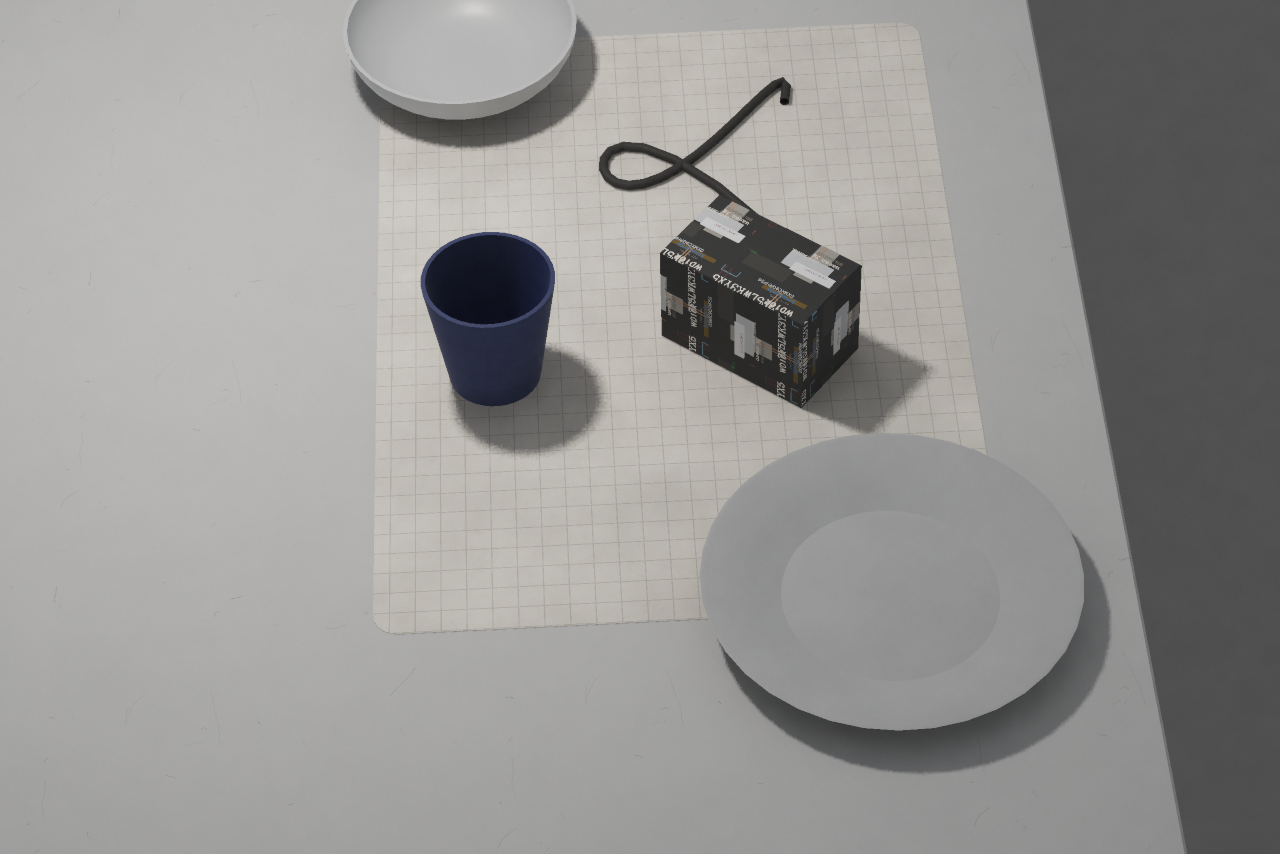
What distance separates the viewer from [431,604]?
77.77 inches

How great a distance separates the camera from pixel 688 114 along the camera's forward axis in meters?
2.274

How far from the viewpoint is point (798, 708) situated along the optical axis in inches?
74.31

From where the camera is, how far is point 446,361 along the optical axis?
2073 millimetres

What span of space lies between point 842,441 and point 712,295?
0.427 ft

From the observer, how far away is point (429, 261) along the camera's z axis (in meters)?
2.054

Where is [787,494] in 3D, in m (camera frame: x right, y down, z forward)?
(0.094, 0.043, 2.011)

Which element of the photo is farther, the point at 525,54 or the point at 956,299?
the point at 525,54

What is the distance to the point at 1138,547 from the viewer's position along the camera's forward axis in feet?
9.184

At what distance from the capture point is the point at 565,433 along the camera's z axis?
2.069 metres

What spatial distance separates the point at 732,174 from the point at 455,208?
0.197 m

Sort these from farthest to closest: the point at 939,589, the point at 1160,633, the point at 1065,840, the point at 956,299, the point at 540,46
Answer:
the point at 1160,633
the point at 540,46
the point at 956,299
the point at 939,589
the point at 1065,840

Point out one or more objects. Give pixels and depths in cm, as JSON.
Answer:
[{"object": "cup", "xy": [485, 296], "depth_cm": 210.0}, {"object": "plate", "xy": [892, 581], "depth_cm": 197.5}]

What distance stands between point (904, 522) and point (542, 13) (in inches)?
21.15

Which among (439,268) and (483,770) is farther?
(439,268)

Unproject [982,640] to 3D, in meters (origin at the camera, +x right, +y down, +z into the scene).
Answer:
(0.211, 0.131, 1.942)

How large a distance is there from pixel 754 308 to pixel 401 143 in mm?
352

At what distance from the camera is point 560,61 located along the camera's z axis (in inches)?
88.48
